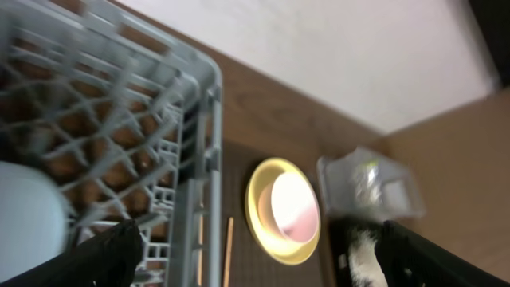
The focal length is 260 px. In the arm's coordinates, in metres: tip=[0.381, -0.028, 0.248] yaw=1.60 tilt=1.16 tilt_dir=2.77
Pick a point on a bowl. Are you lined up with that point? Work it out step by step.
Bowl: at (28, 215)
Spot straight below the gripper: (88, 274)
Offset right in the image: about -0.063 m
Offset up in the image: about 0.028 m
Image right, in the arm's axes = (cos(yaw), sin(yaw)) = (cos(1.60), sin(1.60)) = (-0.029, 1.000)
Image up, in the arm's axes = (-sin(yaw), cos(yaw)) = (-1.000, -0.029)
Move = offset right * image right + offset up * image up = -0.063 * (-0.029, 1.000) + 0.028 * (-1.000, -0.029) = (-0.026, -0.064) m
New position = tip + move = (0.381, -0.028) + (-0.026, -0.064) = (0.355, -0.092) m
Length of the move = sqrt((-0.026)^2 + (-0.064)^2) = 0.069 m
Lined up (within 0.02 m)? 0.069 >= 0.02, so no
